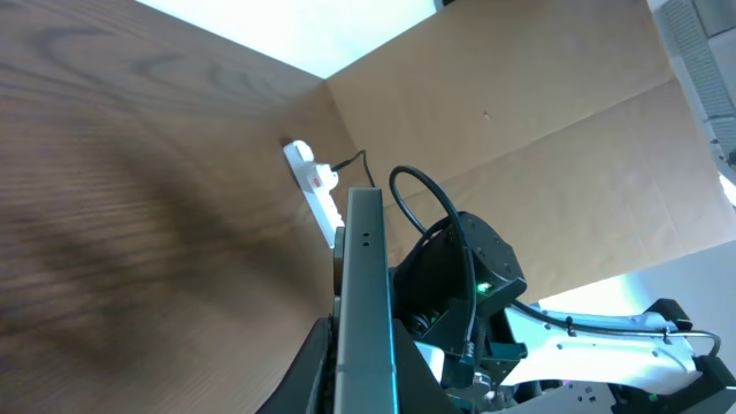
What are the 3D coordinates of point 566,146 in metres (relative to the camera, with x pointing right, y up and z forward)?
(0.482, 0.149, 0.916)

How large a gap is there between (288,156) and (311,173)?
5.7 centimetres

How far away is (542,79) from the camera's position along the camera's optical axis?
0.911 metres

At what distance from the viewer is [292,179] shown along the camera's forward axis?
67.4 centimetres

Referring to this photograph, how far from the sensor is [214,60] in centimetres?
60.1

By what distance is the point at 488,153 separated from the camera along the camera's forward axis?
3.204ft

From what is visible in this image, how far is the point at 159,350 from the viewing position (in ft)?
1.051

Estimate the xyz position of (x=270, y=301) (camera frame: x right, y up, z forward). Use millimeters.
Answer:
(-129, -122, 480)

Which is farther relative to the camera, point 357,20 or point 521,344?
point 357,20

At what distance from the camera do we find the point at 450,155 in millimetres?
1008

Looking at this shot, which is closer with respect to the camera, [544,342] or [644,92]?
[544,342]

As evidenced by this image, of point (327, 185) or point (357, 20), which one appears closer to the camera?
point (327, 185)

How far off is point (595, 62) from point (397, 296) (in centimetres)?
87.7

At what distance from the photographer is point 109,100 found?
15.03 inches

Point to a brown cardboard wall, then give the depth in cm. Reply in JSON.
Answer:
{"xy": [519, 127], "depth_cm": 94.4}

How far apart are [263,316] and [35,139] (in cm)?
28.4

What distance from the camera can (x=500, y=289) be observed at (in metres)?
0.244

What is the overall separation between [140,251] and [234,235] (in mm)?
134
